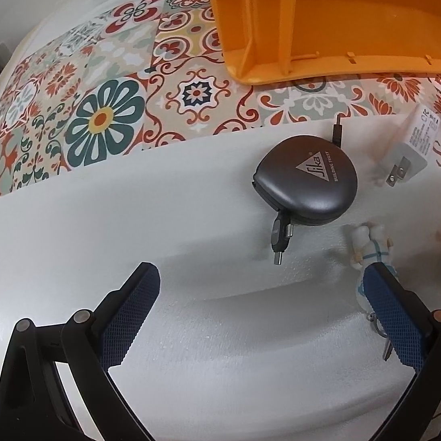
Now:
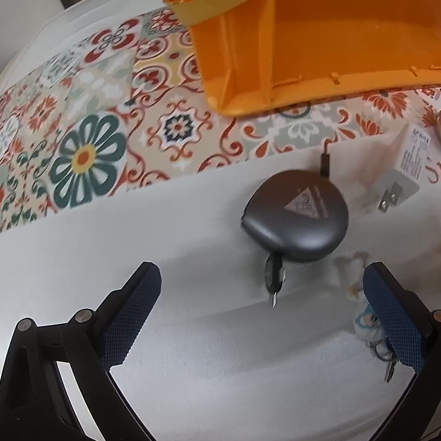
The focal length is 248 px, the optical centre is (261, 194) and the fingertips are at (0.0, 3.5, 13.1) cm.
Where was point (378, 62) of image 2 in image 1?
[393, 47]
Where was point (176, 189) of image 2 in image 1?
[191, 149]
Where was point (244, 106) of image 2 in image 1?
[262, 76]
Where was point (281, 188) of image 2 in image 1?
[294, 151]
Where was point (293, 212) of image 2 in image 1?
[304, 172]
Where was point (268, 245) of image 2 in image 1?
[278, 202]
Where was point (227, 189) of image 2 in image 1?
[241, 150]
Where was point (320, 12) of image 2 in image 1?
out of view
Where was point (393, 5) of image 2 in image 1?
out of view
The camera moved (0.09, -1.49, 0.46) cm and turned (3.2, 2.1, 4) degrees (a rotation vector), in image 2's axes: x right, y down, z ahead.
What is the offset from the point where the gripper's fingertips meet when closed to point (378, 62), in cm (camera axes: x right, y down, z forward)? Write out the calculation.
Match in image 1: (393, 47)
Lens distortion: too large to triangulate
Depth ≈ 17.3 cm
Right of the camera ≈ 9.9 cm
Down from the camera ≈ -11.3 cm
Offset = (right, down, depth) - fingertips = (9.9, -11.3, 17.3) - (0.0, 3.5, 13.1) = (9.9, -14.8, 4.2) cm
Between the fingers? no
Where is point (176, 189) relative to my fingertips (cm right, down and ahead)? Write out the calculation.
Match in image 1: (191, 149)
Lens distortion: too large to triangulate
Depth ≈ 16.3 cm
Right of the camera ≈ -5.9 cm
Down from the camera ≈ -0.4 cm
Offset = (right, down, depth) - fingertips = (-5.9, -0.4, 16.3) - (0.0, 3.5, 13.1) = (-5.9, -3.9, 3.2) cm
Between the fingers? no
